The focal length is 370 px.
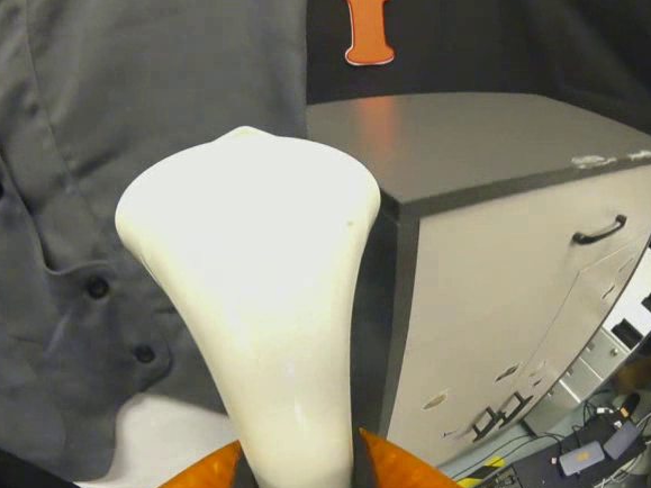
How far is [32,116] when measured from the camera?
0.156 metres

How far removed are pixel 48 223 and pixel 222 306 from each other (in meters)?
0.166

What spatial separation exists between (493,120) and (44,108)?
42.5 cm

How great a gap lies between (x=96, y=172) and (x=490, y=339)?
0.411 metres

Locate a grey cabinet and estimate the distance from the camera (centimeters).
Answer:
(531, 267), 31.0 centimeters

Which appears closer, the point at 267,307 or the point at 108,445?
the point at 267,307

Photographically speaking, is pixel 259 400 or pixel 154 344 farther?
pixel 154 344

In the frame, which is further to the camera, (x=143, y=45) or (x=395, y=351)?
(x=395, y=351)

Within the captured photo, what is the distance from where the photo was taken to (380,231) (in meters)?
0.236

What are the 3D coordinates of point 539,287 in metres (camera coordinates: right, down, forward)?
(0.229, 0.045, 0.344)

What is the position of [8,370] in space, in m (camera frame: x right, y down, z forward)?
(-0.263, 0.108, 0.201)

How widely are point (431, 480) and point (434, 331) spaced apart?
0.223 metres

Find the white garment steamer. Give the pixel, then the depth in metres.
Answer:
(261, 323), 0.110 metres

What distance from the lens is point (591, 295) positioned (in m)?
0.458

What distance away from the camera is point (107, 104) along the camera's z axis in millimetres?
181

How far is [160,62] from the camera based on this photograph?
186 millimetres

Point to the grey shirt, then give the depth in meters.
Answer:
(47, 188), 0.180 meters

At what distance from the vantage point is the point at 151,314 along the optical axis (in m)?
0.247

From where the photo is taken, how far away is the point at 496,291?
12.12 inches

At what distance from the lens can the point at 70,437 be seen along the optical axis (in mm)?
243
